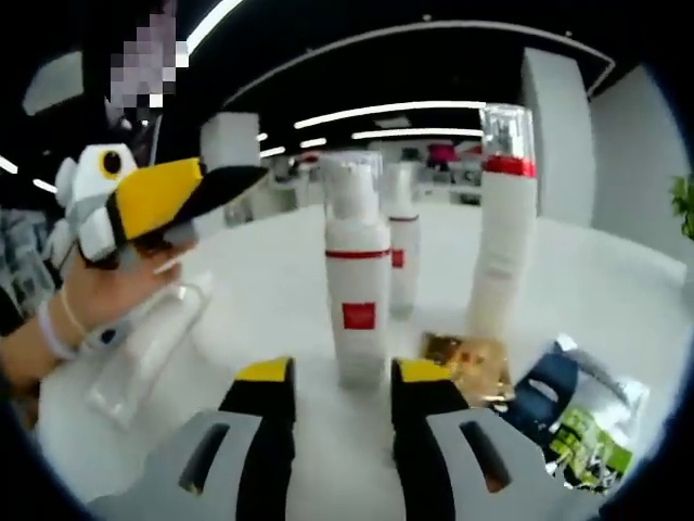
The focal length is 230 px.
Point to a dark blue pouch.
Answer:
(548, 391)

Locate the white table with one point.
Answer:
(607, 293)

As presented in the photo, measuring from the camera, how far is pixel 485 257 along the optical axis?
0.14 metres

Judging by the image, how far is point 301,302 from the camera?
0.22 m

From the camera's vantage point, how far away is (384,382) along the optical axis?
0.12 m

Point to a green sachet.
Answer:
(580, 434)

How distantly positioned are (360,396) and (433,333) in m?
0.08

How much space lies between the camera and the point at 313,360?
145mm

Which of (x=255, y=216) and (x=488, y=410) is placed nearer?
(x=488, y=410)

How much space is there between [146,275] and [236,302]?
10.4 centimetres

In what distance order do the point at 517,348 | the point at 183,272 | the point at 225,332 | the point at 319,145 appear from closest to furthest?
the point at 517,348
the point at 225,332
the point at 183,272
the point at 319,145

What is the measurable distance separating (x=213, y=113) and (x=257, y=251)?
14.155 feet

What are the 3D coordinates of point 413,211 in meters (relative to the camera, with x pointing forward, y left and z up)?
(0.159, -0.049, 0.035)

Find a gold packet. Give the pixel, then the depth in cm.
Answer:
[468,358], 12.8 cm

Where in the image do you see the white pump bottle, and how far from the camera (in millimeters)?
(358, 284), 94 millimeters

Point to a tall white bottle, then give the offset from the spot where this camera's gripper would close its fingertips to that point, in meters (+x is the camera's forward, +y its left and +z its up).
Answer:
[501, 233], offset (-0.005, -0.089, 0.072)

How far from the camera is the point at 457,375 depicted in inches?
4.63

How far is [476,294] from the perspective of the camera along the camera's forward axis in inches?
5.85

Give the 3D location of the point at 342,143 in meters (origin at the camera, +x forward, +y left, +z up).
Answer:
(4.460, 0.065, 2.462)

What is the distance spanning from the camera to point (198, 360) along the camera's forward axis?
13.6 centimetres

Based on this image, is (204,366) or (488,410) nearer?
(488,410)

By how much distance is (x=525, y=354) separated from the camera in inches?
4.65

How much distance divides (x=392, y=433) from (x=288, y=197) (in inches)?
135.85
